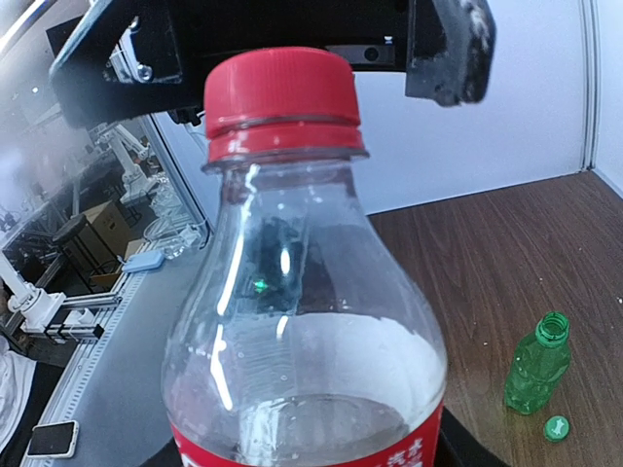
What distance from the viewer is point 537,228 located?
0.520m

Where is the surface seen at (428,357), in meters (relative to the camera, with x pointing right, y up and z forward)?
(0.023, -0.026, 0.062)

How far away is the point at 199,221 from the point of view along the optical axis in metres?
0.840

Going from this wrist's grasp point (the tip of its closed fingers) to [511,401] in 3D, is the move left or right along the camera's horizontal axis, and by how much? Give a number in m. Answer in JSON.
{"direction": "right", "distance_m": 0.221}

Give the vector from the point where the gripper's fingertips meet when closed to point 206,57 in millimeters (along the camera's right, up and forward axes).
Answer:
(-45, 123, 22)

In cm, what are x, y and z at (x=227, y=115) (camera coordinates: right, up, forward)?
(-1.8, 2.3, 6.2)

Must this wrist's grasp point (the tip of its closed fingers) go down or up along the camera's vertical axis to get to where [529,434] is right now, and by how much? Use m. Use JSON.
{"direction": "down", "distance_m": 0.180}

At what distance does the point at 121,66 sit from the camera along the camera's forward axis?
0.586m

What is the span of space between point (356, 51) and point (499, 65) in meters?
0.614

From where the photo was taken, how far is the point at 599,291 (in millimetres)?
372

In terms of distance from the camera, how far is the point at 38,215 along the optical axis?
2.384 meters

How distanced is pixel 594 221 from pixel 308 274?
0.677m

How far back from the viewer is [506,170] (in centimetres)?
67.7

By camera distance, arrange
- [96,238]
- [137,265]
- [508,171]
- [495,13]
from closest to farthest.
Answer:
[495,13], [508,171], [137,265], [96,238]

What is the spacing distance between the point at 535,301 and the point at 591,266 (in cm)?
13.3

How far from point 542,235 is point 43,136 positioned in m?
3.829

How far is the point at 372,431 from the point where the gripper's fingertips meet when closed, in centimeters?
4.6

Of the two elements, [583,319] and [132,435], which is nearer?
[583,319]

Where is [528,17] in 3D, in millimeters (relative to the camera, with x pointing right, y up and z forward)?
(428, 431, 474)

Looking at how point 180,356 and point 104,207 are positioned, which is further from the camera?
point 104,207

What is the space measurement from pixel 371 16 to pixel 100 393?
2.386 feet

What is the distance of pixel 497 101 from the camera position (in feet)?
1.928

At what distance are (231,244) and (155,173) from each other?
1.398 metres

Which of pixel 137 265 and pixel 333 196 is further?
pixel 137 265

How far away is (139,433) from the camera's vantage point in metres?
0.418

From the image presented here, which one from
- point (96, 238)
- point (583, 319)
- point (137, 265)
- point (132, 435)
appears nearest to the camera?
point (583, 319)

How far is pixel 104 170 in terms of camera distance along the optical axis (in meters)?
3.155
